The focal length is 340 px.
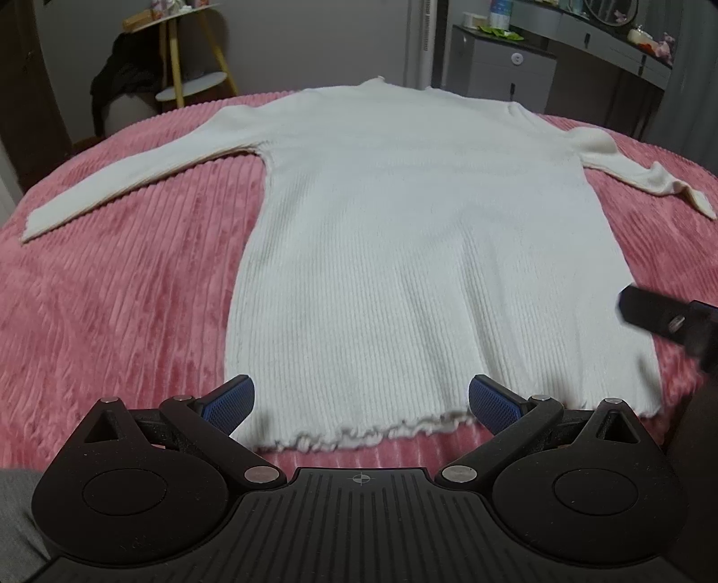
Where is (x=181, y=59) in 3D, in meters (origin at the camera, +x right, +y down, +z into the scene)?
(-0.978, -1.297, 1.308)

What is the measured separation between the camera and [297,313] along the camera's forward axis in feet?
0.727

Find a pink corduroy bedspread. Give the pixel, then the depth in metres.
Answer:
(116,304), 0.227 metres

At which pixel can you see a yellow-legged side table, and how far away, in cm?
(177, 63), 106.3 cm

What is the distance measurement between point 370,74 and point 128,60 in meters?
1.310

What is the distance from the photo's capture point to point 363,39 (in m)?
1.376

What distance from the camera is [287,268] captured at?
24.3 cm

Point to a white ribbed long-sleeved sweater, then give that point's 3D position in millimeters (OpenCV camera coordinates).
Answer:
(403, 232), at (35, -49, 262)

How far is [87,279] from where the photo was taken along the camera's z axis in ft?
0.803

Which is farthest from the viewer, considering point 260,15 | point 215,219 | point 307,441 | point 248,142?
point 260,15

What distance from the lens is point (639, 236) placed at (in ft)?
0.913

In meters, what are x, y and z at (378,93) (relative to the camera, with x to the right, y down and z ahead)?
(0.030, -0.313, 0.456)

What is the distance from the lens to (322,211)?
27.7 cm

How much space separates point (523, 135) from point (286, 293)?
384mm

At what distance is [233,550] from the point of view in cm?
3.9

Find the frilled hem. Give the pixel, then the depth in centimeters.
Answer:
(359, 437), 17.5 centimeters

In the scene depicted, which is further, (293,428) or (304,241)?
(304,241)

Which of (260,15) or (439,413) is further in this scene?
(260,15)

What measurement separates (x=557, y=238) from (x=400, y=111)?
0.280 metres

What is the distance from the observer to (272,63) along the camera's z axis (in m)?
1.461

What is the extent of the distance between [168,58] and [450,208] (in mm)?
1758
